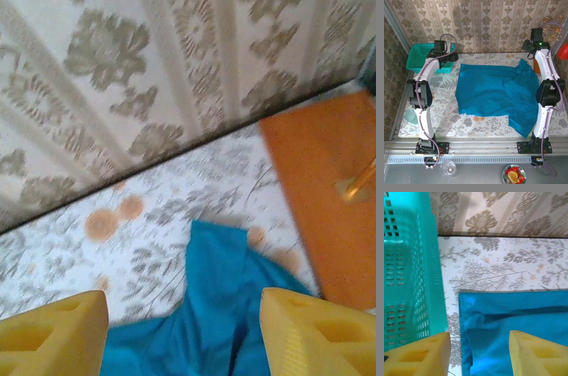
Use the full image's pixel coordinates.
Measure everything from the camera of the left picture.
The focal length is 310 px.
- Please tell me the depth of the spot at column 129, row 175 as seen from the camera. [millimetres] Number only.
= 382
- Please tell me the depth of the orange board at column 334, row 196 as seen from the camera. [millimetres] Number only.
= 306
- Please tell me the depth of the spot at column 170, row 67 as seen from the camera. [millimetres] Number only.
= 267
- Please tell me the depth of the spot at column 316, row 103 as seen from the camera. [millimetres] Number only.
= 365
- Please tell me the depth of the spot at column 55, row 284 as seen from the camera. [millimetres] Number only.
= 338
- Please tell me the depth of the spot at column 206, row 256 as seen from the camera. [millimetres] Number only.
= 304
